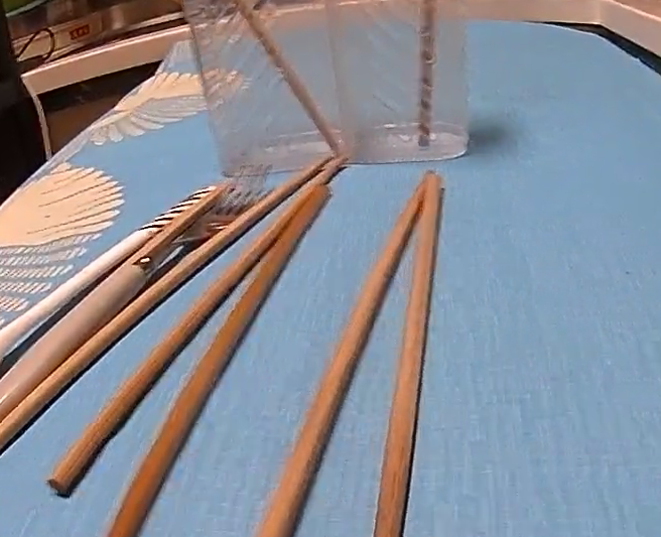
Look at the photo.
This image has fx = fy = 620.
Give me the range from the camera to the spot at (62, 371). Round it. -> It's about 21 centimetres away.
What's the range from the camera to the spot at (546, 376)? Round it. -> The spot at (546, 376) sits about 17 centimetres away.
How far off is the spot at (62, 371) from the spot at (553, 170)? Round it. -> That's roughly 25 centimetres.
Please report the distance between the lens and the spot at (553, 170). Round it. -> Looks like 31 centimetres.
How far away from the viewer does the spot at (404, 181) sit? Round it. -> Its depth is about 31 centimetres.
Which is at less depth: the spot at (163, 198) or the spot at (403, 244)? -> Pretty sure it's the spot at (403, 244).
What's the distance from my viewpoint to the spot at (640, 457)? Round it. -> 14 centimetres from the camera.
